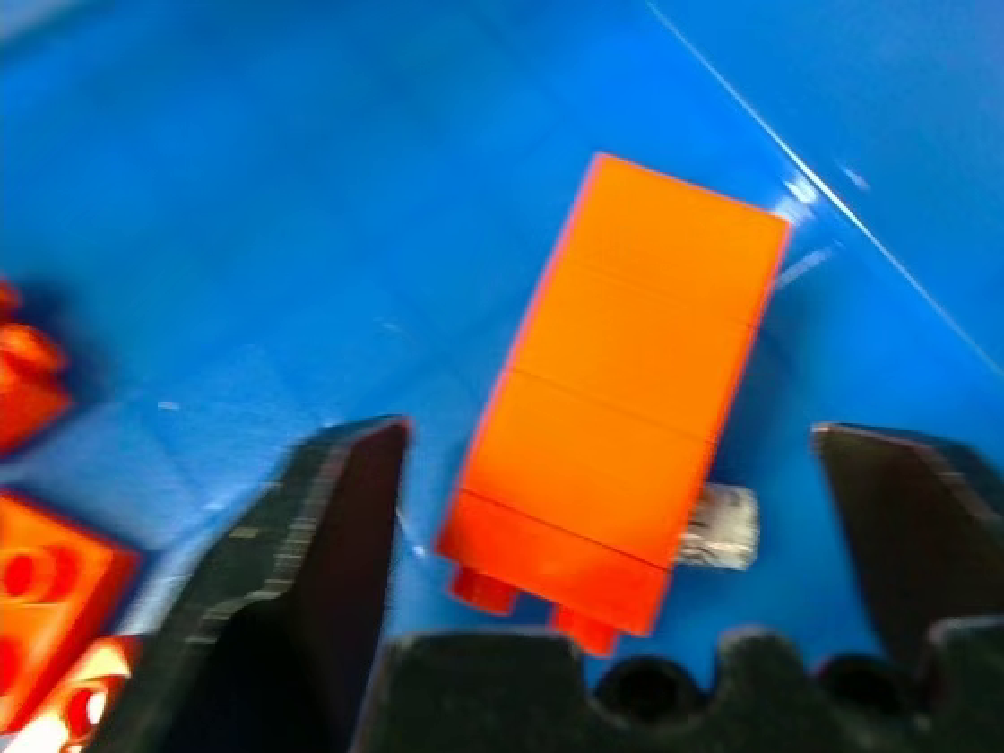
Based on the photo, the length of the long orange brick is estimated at 3 in.
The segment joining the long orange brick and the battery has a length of 1 in.
